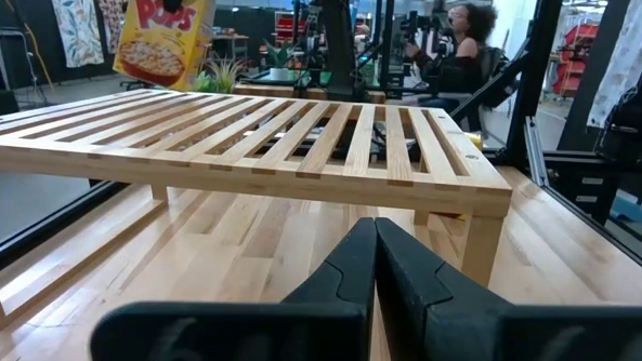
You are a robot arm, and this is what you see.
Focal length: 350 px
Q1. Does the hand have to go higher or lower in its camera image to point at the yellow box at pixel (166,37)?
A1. up

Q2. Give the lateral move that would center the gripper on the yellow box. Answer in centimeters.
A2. left by 20.1

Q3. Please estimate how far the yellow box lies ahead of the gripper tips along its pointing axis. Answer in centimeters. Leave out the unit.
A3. 29.8

